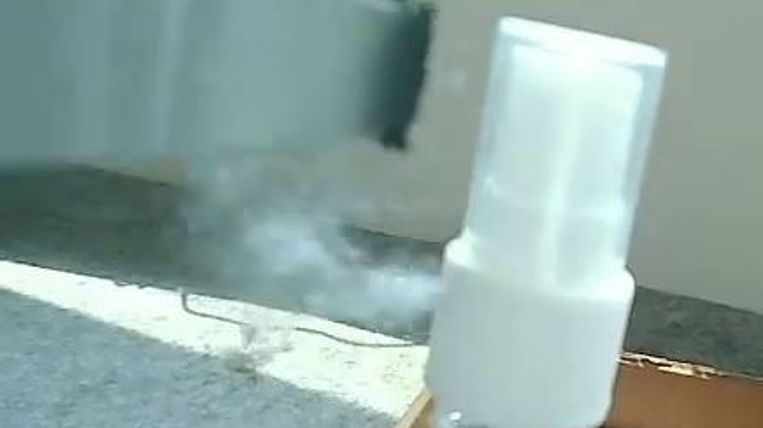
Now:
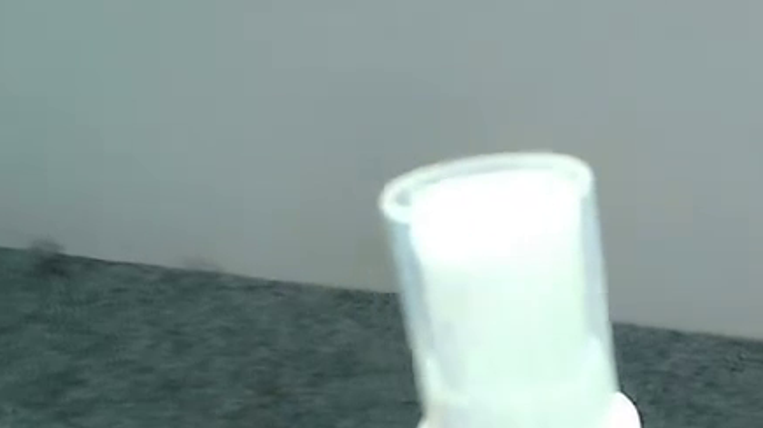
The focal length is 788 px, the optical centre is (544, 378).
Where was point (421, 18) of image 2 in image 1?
[701, 141]
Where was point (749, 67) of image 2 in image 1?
out of view
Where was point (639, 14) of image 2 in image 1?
out of view
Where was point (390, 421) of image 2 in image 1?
[647, 338]
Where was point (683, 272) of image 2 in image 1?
out of view
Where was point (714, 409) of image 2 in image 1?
out of view
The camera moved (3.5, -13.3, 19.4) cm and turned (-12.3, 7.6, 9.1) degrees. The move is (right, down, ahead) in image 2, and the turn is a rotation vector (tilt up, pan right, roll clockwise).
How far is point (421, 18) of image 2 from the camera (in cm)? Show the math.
In image 1: (701, 141)
Lens distortion: small
Corrected for the turn = (701, 141) rotated by (12.3, -7.6, -9.1) degrees = (548, -70)
Disparity in x = 548 − 421 = 127 px
Pixels from centre = 548 − 544 = 4 px
Depth = (focal length × move right − pixels from centre × move ahead) / disparity = (788 × 3.5 − 4 × 19.4) / 127 = (2758 − 77.6) / 127 = 2680.4 / 127 = 21.1 cm
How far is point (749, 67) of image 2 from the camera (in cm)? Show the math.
In image 1: out of view, so can't triangulate
Depth by eye ≈ 20.5 cm
